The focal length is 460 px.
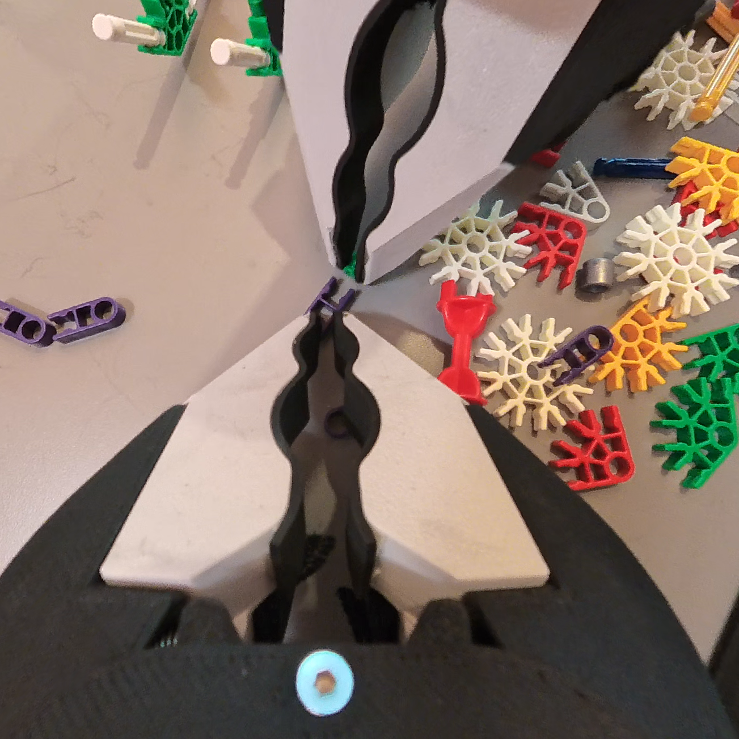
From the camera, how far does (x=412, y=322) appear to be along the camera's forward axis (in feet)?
0.524

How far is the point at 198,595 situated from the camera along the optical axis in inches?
2.38

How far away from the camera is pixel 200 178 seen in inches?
6.38

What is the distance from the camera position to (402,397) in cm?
9.8

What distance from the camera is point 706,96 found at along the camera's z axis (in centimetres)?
17.1

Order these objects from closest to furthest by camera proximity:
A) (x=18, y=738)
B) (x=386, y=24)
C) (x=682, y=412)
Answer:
(x=18, y=738) < (x=386, y=24) < (x=682, y=412)

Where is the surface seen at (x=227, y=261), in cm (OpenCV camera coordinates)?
(-5.2, -3.9, 15.8)

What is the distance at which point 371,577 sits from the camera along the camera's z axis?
7.3 cm

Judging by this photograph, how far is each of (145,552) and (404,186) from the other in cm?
9.7

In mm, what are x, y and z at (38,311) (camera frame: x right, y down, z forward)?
(-116, -21, 149)

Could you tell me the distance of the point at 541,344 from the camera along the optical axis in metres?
0.157

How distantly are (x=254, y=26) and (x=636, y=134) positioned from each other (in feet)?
0.463

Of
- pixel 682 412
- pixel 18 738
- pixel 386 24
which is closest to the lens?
pixel 18 738

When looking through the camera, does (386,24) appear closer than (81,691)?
No

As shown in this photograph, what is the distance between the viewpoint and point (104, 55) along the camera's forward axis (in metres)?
0.167

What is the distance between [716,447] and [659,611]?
0.115 m

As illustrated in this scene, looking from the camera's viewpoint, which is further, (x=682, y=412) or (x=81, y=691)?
(x=682, y=412)

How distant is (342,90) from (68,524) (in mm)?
105

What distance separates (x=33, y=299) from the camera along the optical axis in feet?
0.490

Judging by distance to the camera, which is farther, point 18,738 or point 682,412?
point 682,412

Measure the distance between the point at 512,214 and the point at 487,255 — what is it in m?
0.018

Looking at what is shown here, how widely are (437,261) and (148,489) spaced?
123 mm

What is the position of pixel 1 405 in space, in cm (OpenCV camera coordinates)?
(-12.5, 1.2, 14.3)
